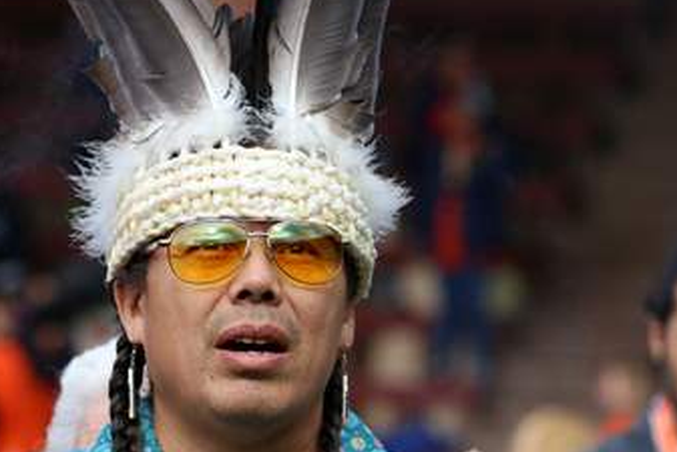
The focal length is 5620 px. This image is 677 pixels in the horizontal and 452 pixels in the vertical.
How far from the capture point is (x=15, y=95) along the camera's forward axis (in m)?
14.1

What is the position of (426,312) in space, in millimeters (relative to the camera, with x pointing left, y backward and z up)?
(-435, -27649, -425)

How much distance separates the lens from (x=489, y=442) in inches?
1034

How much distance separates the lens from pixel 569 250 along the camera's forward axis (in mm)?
32058

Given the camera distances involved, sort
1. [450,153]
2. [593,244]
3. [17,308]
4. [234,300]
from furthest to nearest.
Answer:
[593,244], [450,153], [17,308], [234,300]

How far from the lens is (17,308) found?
2128 centimetres

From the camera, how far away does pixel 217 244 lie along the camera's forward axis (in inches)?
299

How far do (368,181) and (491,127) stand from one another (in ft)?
61.5

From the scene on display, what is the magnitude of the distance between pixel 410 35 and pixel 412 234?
16743mm

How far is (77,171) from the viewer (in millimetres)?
8366

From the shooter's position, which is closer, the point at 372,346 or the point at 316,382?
the point at 316,382

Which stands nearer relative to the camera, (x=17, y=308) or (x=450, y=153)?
(x=17, y=308)

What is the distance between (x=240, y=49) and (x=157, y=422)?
56cm

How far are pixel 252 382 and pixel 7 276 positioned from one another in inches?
584

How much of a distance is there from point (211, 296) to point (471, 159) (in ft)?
61.7

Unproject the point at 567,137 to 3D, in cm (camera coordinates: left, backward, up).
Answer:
(-136, -3333, 52)

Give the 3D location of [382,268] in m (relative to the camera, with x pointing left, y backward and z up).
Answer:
(-0.22, -28.00, -0.21)

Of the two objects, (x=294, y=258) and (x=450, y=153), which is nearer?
(x=294, y=258)

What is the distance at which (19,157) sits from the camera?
42.8ft

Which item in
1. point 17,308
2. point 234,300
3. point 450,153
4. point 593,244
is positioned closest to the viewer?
point 234,300

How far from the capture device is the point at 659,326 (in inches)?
459

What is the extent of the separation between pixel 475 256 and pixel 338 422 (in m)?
19.0

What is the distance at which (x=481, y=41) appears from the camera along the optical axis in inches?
1366
